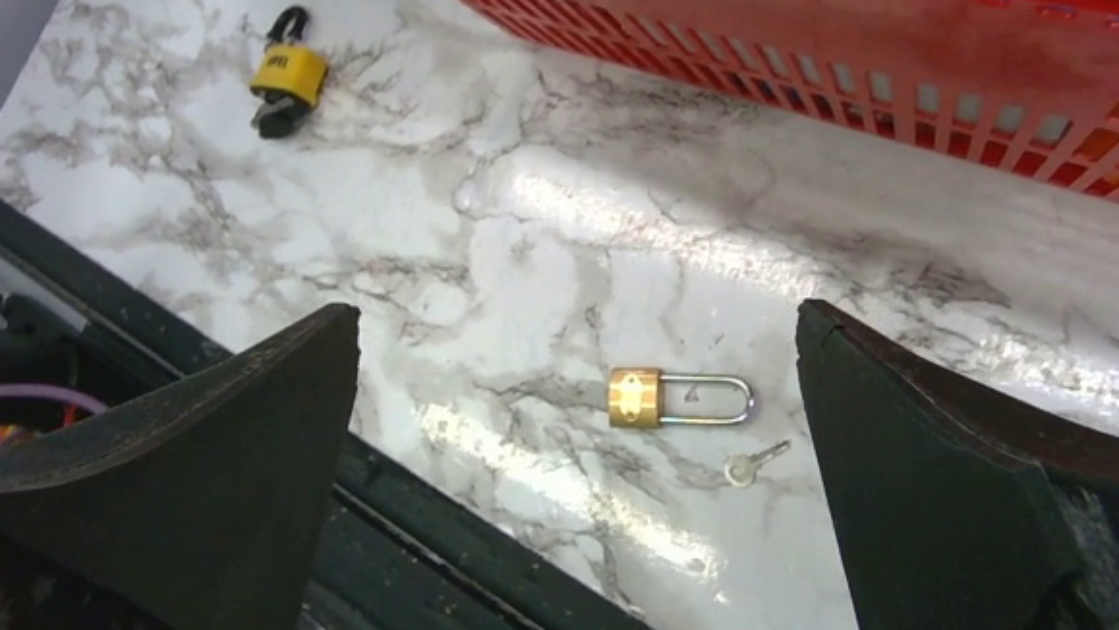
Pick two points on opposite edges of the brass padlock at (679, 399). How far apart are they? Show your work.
True span ≈ 7.2 cm
Endpoints: (609, 399), (754, 399)
Span in pixels = 754 - 609 = 145 px
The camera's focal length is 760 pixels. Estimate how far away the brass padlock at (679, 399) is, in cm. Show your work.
Distance = focal length * true span / span in pixels = 760 * 7.2 / 145 = 37.7 cm
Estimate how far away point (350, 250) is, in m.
0.490
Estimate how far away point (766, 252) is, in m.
0.389
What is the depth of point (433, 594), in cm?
40.9
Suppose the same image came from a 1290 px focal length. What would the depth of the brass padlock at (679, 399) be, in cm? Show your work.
Distance = focal length * true span / span in pixels = 1290 * 7.2 / 145 = 64.1 cm
